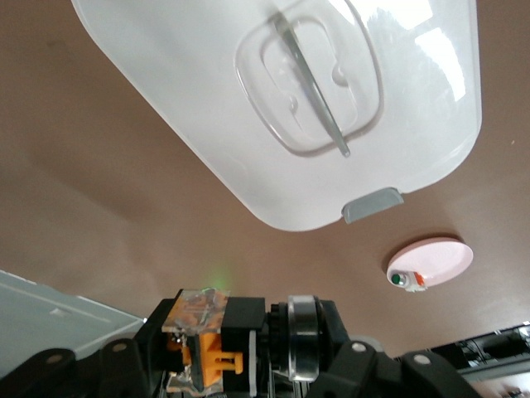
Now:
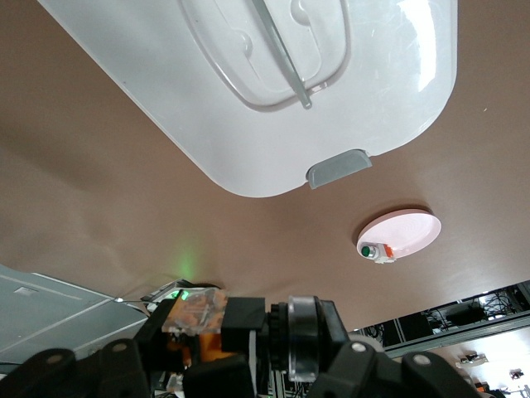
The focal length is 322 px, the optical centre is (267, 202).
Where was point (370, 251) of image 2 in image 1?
[400, 279]
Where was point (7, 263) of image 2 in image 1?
[56, 286]
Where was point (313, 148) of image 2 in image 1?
[349, 187]
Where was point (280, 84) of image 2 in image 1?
[320, 133]
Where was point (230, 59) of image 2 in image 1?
[278, 115]
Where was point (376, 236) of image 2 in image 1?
[406, 264]
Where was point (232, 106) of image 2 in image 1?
[277, 153]
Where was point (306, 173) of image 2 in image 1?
[342, 209]
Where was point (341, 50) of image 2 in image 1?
[375, 105]
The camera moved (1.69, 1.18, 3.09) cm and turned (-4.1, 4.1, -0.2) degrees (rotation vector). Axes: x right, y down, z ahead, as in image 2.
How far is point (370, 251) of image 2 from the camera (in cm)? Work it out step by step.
In image 1: (400, 279)
Lens distortion: small
Corrected for the turn = (400, 279) rotated by (4.1, -4.1, 0.2) degrees = (372, 254)
Disparity in y = 254 - 251 = 3 px, too small to triangulate
Estimated depth ≈ 72.4 cm
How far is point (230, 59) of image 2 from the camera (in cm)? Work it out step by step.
In image 1: (278, 115)
Lens distortion: small
Corrected for the turn = (278, 115) rotated by (4.1, -4.1, 0.2) degrees = (255, 90)
Disparity in y = 90 - 59 = 31 px
Pixels from centre = 90 - 202 = -112 px
Depth = (focal length * move down - pixels from centre * move ahead) / disparity = (322 * 1.18 - (-112) * 3.09) / 31 = (379.96 - (-346.08)) / 31 = 726.04 / 31 = 23.4 cm
